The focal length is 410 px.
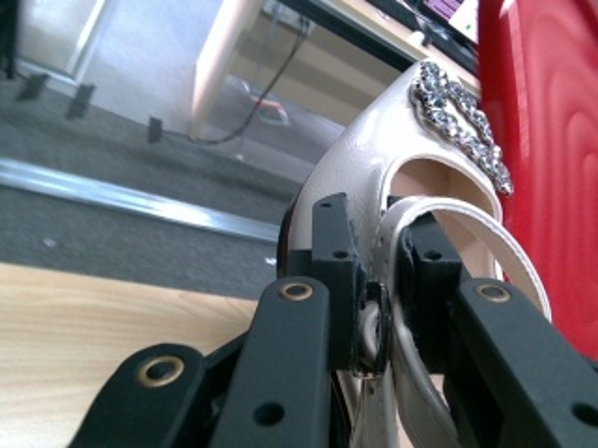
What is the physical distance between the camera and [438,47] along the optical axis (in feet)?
3.573

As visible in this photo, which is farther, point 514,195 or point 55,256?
point 55,256

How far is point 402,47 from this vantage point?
998 mm

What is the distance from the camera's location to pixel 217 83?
4.854ft

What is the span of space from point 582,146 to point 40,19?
1.922m

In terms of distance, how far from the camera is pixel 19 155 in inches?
47.51

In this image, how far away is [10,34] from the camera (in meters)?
1.231

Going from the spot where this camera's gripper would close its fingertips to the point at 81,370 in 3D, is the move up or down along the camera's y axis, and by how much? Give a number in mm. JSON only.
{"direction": "down", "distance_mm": 128}

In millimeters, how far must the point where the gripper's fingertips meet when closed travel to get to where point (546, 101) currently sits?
172

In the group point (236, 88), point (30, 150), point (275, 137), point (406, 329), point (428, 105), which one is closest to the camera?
point (406, 329)

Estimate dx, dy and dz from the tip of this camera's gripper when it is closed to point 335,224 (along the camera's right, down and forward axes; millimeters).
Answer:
(-9, -6, -17)

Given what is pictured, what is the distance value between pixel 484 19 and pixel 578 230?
12.7cm

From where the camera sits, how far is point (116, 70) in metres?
1.644

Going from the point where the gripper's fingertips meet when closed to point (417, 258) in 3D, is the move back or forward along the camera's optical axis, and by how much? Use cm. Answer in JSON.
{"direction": "back", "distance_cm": 2.9}

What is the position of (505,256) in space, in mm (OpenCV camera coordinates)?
(75, 12, 141)

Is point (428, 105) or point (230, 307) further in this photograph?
point (230, 307)

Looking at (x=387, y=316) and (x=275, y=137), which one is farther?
(x=275, y=137)

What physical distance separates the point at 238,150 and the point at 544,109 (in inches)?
63.44

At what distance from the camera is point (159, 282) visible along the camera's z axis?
1194 millimetres

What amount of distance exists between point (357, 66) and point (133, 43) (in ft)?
3.387

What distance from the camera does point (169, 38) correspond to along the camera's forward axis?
1.970m

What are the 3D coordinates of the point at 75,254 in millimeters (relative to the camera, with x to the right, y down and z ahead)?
(-598, 83, 1123)

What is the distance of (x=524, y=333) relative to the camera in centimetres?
6.0

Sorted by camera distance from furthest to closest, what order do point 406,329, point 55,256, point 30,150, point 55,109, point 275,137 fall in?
point 275,137, point 55,109, point 30,150, point 55,256, point 406,329

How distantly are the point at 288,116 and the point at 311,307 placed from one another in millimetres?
2147

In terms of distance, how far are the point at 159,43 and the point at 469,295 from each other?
2.133 m

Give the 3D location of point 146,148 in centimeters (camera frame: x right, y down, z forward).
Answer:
(-54.2, -27.1, 148.3)
